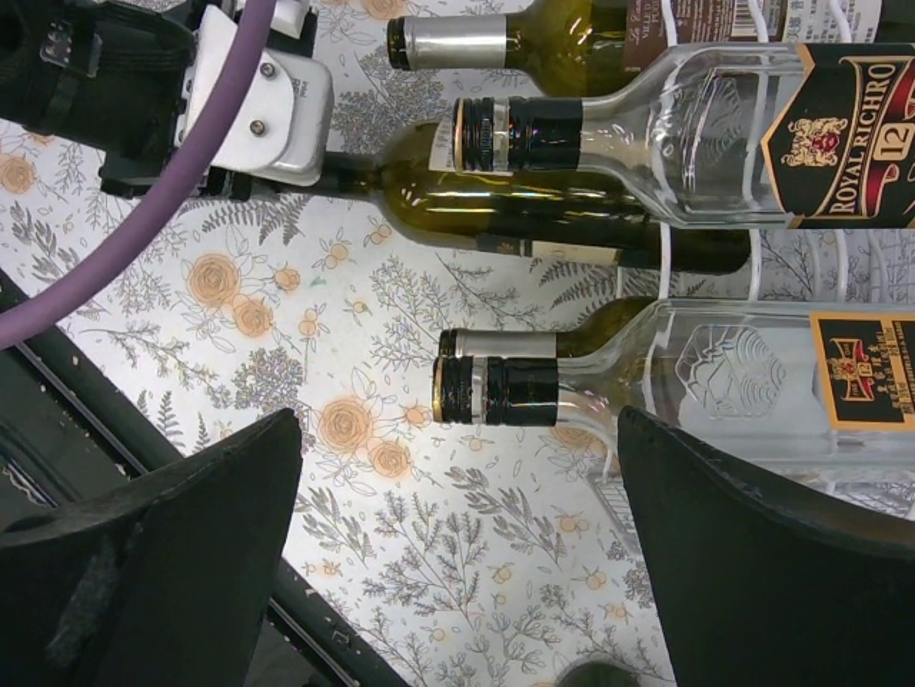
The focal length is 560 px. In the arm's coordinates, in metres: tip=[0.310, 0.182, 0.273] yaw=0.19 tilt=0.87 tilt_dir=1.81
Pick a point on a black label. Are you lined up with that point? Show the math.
Black label: at (839, 146)
Spot straight below the gripper: (470, 398)
Offset right in the image: about 0.133 m
Offset up in the image: about 0.090 m
Image right, in the arm's axes = (cos(yaw), sin(yaw)) = (cos(0.19), sin(0.19)) = (0.982, 0.189)
Image up, in the arm's axes = (-sin(yaw), cos(yaw)) = (-0.189, 0.982)
Move = offset right * image right + offset up * image up = 0.133 * (0.982, 0.189) + 0.090 * (-0.189, 0.982) = (0.114, 0.114) m
New position = tip + move = (0.310, 0.182) + (0.114, 0.114) = (0.424, 0.296) m
Length of the move = sqrt(0.114^2 + 0.114^2) = 0.161 m
Lined up (within 0.02 m)? 0.161 >= 0.02, so no
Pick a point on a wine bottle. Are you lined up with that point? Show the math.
Wine bottle: at (579, 342)
Spot straight below the gripper: (470, 398)
Offset right in the image: about 0.058 m
Offset up in the image: about 0.022 m
Image right, in the arm's axes = (cos(yaw), sin(yaw)) = (cos(0.19), sin(0.19)) = (0.982, 0.189)
Image up, in the arm's axes = (-sin(yaw), cos(yaw)) = (-0.189, 0.982)
Move = offset right * image right + offset up * image up = 0.058 * (0.982, 0.189) + 0.022 * (-0.189, 0.982) = (0.053, 0.033) m
New position = tip + move = (0.310, 0.182) + (0.053, 0.033) = (0.363, 0.215) m
Length of the move = sqrt(0.053^2 + 0.033^2) = 0.062 m
Lined up (within 0.02 m)? 0.062 >= 0.02, so no
